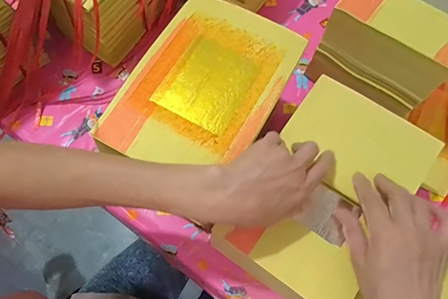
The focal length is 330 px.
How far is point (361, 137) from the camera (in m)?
0.37
